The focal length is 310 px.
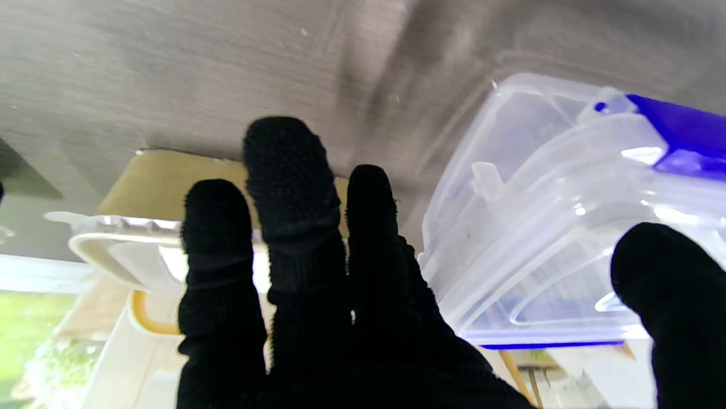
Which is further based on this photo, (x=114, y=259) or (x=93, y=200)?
(x=93, y=200)

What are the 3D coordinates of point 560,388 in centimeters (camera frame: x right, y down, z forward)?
(28.7, 28.2, 46.4)

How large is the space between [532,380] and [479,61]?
491 mm

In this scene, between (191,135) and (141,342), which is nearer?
(191,135)

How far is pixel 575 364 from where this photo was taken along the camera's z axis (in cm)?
50.2

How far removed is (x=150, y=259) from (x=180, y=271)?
2.1 centimetres

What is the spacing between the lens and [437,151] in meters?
0.184

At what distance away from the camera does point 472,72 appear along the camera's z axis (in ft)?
0.453

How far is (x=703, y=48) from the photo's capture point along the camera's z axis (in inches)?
5.02

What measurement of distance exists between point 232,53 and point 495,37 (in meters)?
0.108

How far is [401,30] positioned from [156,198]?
0.491ft

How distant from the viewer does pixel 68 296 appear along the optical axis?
33.1 centimetres

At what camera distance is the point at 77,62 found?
131mm

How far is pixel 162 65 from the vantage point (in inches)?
5.22

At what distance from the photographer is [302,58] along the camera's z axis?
131mm

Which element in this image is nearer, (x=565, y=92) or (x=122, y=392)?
(x=565, y=92)

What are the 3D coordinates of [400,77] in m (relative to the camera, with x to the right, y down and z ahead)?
(0.014, -0.056, 0.140)

